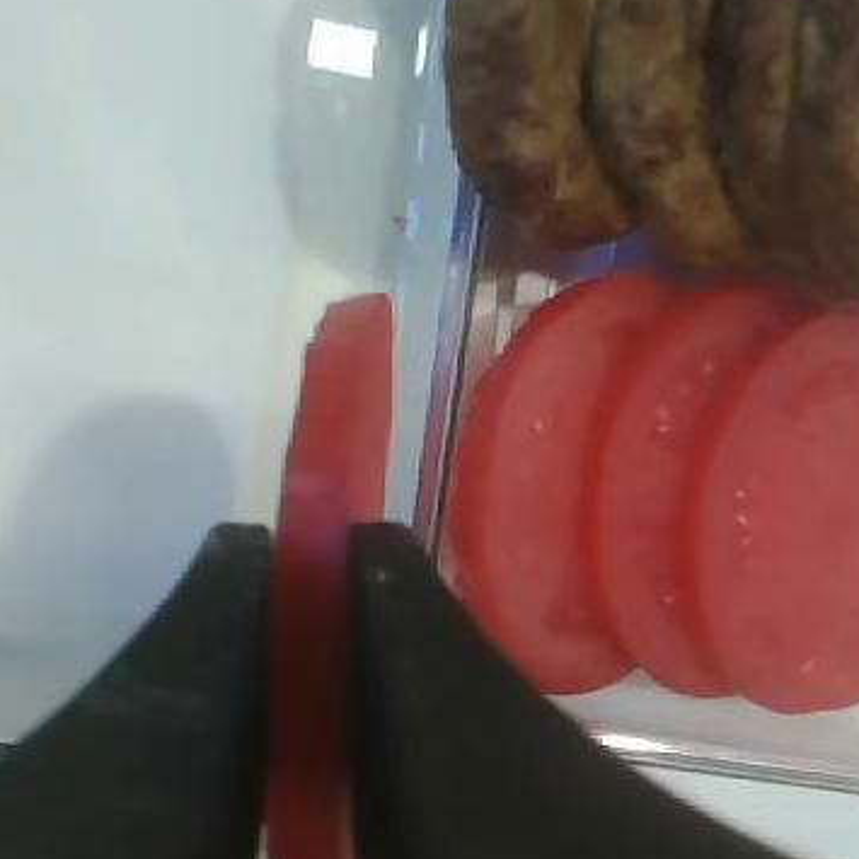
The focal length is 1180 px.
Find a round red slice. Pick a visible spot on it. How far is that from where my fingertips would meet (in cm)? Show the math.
Where the fingertips would meet: at (310, 614), depth ~ 12.2 cm
Round red slice: at (654, 407), depth ~ 22.2 cm
Ahead = object depth - fingertip depth = 22.2 - 12.2 = 10.0 cm
Right of the fingertips ~ 6.4 cm
Down from the fingertips ~ -1.8 cm
Distance = sqrt(ahead**2 + right**2 + down**2) = sqrt(10.0**2 + 6.4**2 + (-1.8)**2) = 12.0 cm
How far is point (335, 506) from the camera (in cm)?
11.5
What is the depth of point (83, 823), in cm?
6.5
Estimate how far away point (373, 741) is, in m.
0.092
